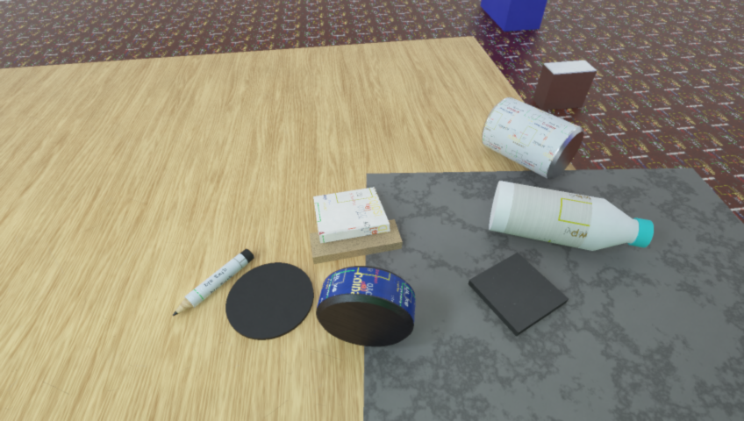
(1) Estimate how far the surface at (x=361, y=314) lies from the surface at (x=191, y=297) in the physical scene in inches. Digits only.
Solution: 7.3
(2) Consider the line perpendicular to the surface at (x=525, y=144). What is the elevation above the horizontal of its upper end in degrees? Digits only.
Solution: 19
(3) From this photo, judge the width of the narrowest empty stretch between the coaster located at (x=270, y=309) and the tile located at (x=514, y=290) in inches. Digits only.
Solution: 6.4
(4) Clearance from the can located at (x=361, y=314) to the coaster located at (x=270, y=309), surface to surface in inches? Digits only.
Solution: 1.2
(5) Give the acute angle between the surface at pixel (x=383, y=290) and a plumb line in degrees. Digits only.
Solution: 68
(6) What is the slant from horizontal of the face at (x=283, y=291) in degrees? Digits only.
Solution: 0
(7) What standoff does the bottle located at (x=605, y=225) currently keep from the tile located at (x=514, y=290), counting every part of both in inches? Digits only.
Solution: 0.8
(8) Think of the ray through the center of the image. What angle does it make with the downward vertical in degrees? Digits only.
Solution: 44
